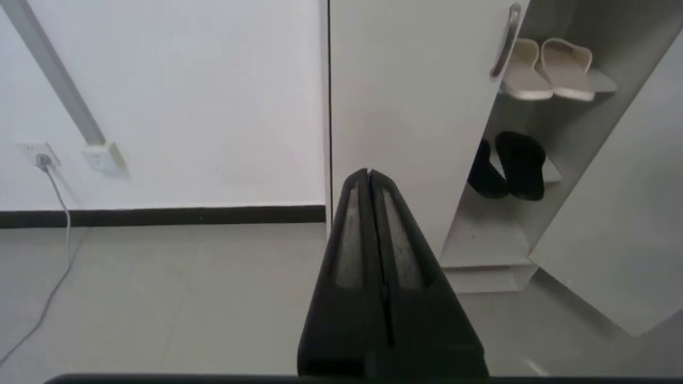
Q1. the spot at pixel x=610, y=33 vs the spot at pixel x=106, y=133, which is further away
A1. The spot at pixel x=106, y=133.

Q2. At what distance from the camera does the spot at pixel x=602, y=90 appear? Answer in centimetres. Don't use digits.
A2. Fifty-seven centimetres.

Q3. How far into the scene is the spot at pixel x=475, y=42, counting from the camera? Answer in centimetres. Don't use digits.
A3. Forty-three centimetres.

Q4. Which one is closer up, the spot at pixel x=376, y=79 or the spot at pixel x=569, y=203?
A4. The spot at pixel x=376, y=79.

Q5. 64 centimetres: is the spot at pixel x=58, y=304 farther than that from the camera? (Y/N)
A5. Y.

